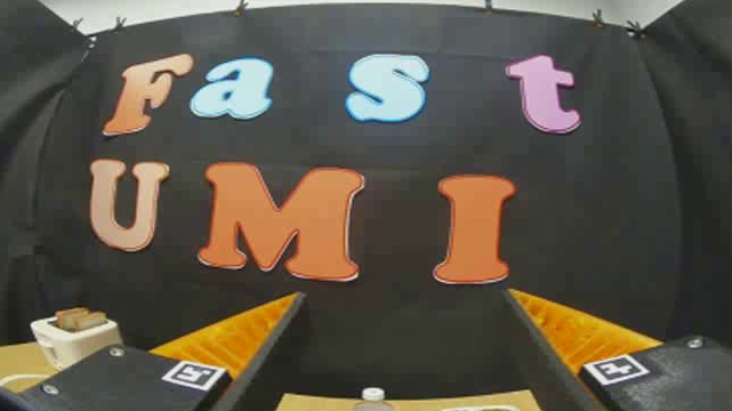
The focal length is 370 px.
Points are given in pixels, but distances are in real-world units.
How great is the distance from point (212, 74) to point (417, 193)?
577 millimetres

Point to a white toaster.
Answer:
(73, 338)

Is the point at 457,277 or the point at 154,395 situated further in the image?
the point at 457,277

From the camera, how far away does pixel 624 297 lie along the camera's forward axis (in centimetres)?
66.7

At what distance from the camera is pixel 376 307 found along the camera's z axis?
692mm

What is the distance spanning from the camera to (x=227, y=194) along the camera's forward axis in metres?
0.741

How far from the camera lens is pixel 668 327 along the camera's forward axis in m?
0.647

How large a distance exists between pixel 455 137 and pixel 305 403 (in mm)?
686

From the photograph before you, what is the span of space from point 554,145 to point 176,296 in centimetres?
89.4

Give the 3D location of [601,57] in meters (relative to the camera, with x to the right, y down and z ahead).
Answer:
(0.603, -0.424, 0.752)

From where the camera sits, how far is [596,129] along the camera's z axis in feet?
2.374

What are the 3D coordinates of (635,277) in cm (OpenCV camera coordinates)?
(59.7, 20.7, 67.2)

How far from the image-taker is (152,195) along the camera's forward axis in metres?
0.755

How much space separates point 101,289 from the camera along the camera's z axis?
2.376ft

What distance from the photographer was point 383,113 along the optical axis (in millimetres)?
750

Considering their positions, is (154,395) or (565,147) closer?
(154,395)

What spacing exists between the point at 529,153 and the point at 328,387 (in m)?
0.687

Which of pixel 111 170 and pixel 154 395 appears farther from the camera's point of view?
pixel 111 170
